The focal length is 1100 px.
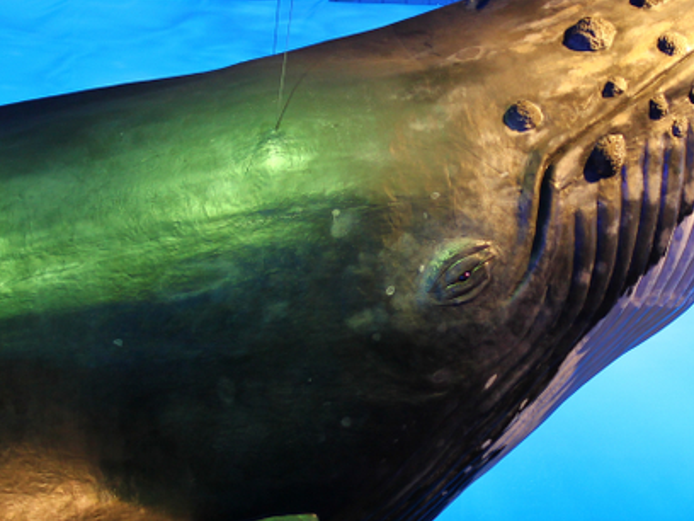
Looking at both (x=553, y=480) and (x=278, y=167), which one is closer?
(x=278, y=167)

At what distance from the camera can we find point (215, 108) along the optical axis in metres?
1.72

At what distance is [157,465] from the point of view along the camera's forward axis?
1.59 m

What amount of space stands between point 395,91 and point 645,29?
44cm

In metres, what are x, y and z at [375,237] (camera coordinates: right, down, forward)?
(0.04, -0.03, 1.62)

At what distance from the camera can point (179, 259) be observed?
1592 millimetres

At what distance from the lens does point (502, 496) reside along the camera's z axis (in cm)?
959

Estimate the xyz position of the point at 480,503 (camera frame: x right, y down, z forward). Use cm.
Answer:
(117, 212, 959)

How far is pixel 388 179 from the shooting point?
165cm

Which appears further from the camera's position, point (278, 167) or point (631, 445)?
point (631, 445)

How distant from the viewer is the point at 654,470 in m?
9.92

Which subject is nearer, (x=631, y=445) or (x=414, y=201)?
(x=414, y=201)

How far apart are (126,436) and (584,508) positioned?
8.72m

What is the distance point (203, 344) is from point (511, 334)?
48cm

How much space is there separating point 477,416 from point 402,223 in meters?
0.34

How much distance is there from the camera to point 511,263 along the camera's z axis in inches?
65.9

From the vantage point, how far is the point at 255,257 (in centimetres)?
160

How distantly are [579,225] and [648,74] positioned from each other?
0.94 ft

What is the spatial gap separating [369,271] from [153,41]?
9043 millimetres

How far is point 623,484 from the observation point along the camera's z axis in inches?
387

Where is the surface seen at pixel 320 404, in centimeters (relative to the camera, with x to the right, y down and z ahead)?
(-4, 21, 161)
